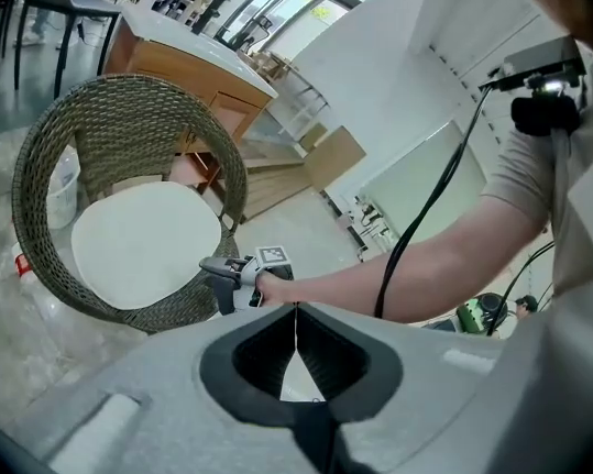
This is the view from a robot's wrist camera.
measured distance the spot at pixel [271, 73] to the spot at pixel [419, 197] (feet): 11
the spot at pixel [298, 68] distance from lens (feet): 7
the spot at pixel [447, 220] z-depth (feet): 8
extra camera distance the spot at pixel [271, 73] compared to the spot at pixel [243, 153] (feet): 2
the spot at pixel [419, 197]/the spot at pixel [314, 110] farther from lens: spot at pixel [419, 197]
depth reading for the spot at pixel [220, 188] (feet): 3
